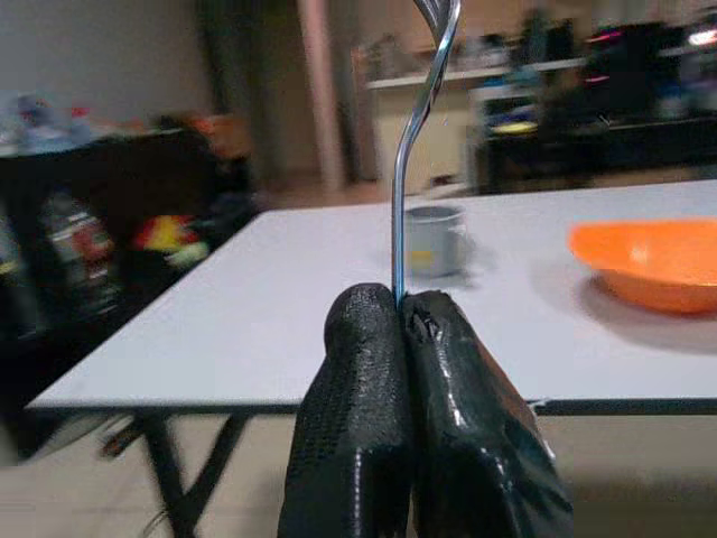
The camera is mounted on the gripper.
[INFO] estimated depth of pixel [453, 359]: 6.7 centimeters
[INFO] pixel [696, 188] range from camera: 89.7 centimeters
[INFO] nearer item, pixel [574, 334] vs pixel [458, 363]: pixel [458, 363]
